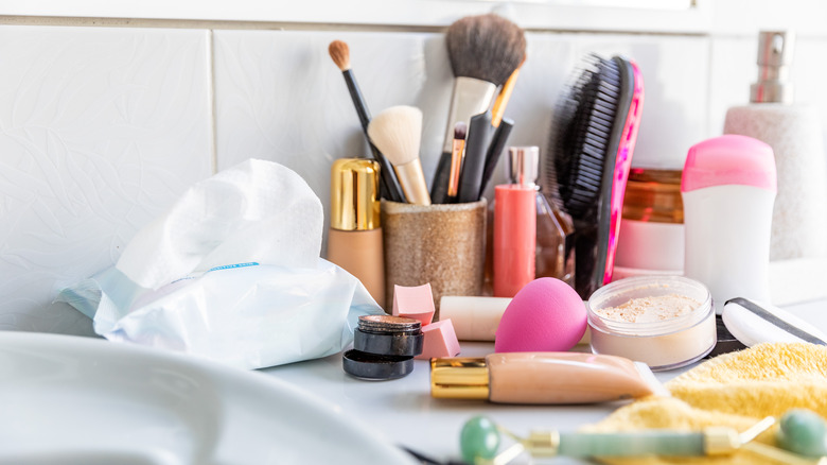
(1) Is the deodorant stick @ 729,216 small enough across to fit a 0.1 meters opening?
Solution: yes
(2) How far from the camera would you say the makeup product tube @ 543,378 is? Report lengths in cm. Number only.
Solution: 63.1
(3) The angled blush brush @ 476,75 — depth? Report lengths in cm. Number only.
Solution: 82.3
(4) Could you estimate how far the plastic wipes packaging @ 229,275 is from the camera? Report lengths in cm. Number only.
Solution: 69.9
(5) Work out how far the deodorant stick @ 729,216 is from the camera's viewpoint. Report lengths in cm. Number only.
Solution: 77.9
